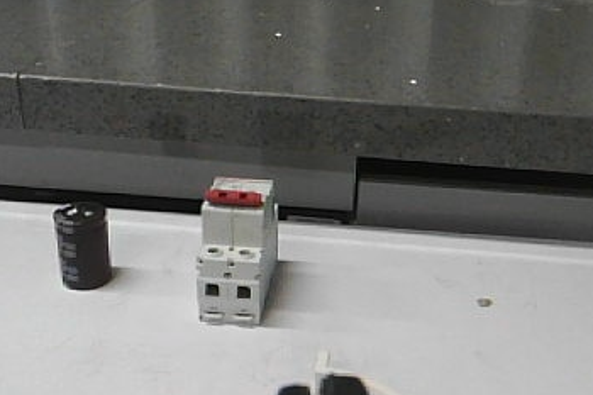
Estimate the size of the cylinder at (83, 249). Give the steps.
True size: about 5.3 cm
Endpoints: (78, 202), (88, 288)
Size in the image = sqrt((88 - 78)^2 + (288 - 202)^2) = 87 px
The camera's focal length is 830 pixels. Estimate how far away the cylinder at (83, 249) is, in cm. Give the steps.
Distance = focal length * true size / size in the image = 830 * 5.3 / 87 = 50.6 cm
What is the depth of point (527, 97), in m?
0.572
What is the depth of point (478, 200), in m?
0.596
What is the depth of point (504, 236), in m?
0.600
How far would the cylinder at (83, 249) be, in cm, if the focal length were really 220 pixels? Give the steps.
Distance = focal length * true size / size in the image = 220 * 5.3 / 87 = 13.4 cm
